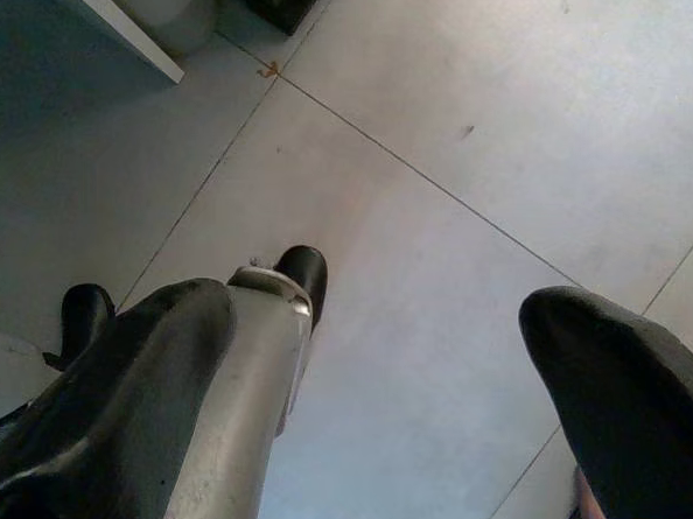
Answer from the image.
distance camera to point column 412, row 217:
61.0 cm.
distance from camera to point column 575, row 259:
60.8 cm.
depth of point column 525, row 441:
62.3 cm.
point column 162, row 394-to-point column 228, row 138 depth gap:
54.3 cm.
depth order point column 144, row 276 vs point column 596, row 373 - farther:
Point column 144, row 276.
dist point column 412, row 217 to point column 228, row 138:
26.1 cm.
